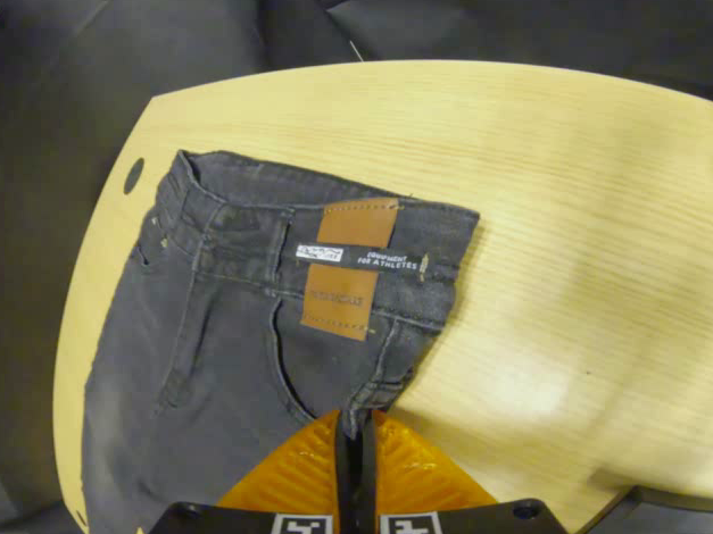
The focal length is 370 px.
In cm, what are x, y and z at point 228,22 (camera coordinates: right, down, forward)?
(-22.1, -48.0, 46.5)

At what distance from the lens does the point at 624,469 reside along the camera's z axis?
3.53 inches

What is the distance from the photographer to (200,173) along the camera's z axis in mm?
258

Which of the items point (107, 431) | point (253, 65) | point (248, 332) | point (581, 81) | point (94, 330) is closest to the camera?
point (581, 81)

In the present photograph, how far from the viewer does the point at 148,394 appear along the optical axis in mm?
242

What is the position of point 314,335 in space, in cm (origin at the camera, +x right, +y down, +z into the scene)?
(-2.0, 3.8, 17.2)

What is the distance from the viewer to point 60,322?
49.0 centimetres

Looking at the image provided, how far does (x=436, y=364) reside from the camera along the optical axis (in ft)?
0.478

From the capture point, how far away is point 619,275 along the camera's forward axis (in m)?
0.114

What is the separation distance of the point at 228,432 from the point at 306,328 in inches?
3.67

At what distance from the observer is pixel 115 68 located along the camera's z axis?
408mm

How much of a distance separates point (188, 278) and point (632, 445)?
0.274 metres

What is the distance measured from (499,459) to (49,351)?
2.393 feet

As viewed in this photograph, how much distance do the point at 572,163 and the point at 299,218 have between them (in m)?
0.139

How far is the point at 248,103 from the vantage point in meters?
0.281

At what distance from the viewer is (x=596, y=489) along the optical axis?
0.306ft

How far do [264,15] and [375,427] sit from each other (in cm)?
72.0

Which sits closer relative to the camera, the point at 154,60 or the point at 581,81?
the point at 581,81

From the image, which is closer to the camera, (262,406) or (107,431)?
(262,406)

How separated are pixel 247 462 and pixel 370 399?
0.315 feet

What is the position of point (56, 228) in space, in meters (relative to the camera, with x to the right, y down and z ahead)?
(-0.492, -0.070, 0.445)

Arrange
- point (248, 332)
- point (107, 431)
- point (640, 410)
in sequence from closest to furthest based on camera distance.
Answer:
point (640, 410) < point (248, 332) < point (107, 431)

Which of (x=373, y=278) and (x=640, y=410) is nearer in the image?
(x=640, y=410)
